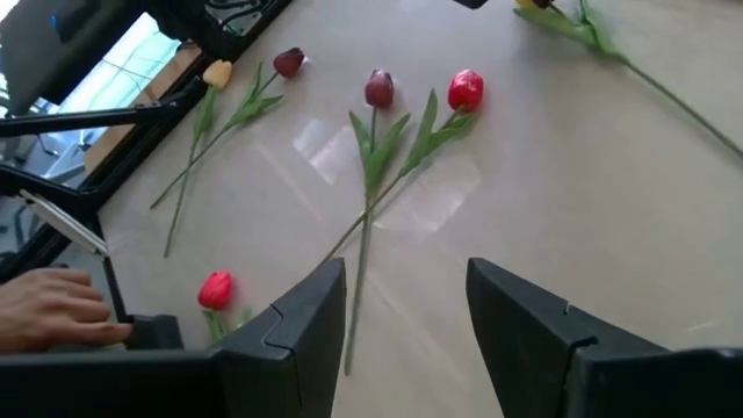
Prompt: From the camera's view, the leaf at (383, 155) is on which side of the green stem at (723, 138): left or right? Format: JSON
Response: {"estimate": "left"}

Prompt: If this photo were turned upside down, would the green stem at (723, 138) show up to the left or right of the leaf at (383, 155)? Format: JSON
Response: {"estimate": "left"}

